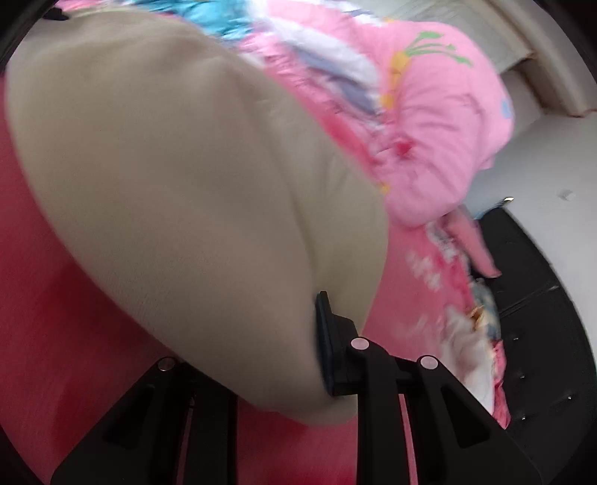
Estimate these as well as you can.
which of the spot at column 229, row 327 and the puffy quilt at column 440, row 123 does the camera see from farther away
Reply in plain English.
Answer:
In this photo, of the spot at column 229, row 327 and the puffy quilt at column 440, row 123, the more distant one is the puffy quilt at column 440, row 123.
